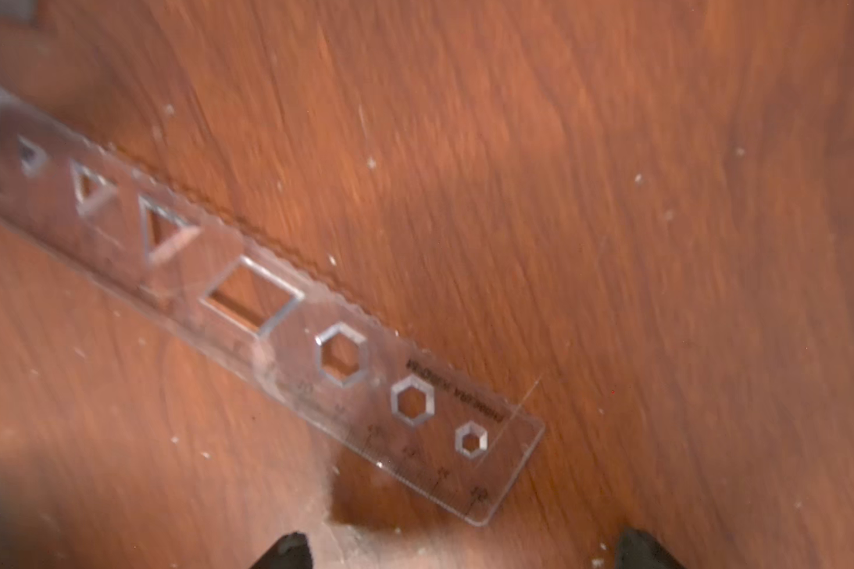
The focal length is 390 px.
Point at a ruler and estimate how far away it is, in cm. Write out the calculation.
Position in the image: (432, 426)
Edges: (209, 356), (274, 253)
Size in the image = √((274 - 209)² + (356 - 253)²) = 122 px
Real size ≈ 3.1 cm
Depth = focal length × real size / size in the image = 390 × 3.1 / 122 = 9.9 cm
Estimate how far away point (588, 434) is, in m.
0.094
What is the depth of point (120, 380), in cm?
10.5
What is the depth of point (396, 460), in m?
0.100
